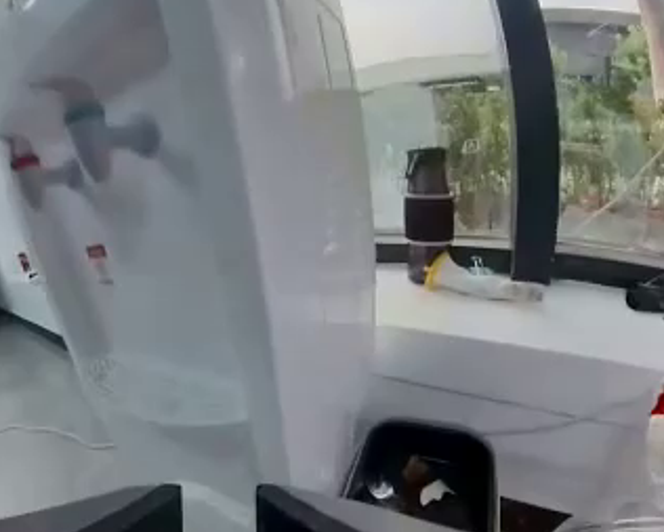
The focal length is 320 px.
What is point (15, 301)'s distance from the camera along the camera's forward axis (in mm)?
1423

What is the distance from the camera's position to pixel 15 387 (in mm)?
849

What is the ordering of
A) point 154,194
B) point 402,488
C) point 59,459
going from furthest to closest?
point 59,459
point 402,488
point 154,194

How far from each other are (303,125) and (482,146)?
0.580 metres

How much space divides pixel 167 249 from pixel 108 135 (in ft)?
0.275

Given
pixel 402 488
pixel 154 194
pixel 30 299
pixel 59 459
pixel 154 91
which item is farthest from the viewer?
pixel 30 299

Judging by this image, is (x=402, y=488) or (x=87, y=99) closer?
(x=87, y=99)

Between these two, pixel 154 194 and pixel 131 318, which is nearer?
pixel 154 194

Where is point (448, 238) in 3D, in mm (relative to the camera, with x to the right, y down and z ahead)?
(211, -52, 608)

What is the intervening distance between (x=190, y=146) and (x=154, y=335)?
0.552 ft

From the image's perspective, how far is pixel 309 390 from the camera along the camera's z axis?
0.761 feet

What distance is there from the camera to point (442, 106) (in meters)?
0.686

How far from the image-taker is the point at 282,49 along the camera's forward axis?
0.199 metres

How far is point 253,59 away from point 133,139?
0.083 meters

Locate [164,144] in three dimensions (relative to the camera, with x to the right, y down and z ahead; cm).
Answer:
(-9.0, -7.5, 16.6)

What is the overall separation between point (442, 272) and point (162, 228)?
0.505m

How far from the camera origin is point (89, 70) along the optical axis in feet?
0.497

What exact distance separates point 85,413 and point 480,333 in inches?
43.65

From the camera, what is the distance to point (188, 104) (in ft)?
0.484

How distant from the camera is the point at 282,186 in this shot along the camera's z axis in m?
0.187

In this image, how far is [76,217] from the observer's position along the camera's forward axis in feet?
0.715

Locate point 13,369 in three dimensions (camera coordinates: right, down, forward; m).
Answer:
(-1.557, 0.461, 0.999)

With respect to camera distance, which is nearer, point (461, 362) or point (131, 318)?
point (131, 318)
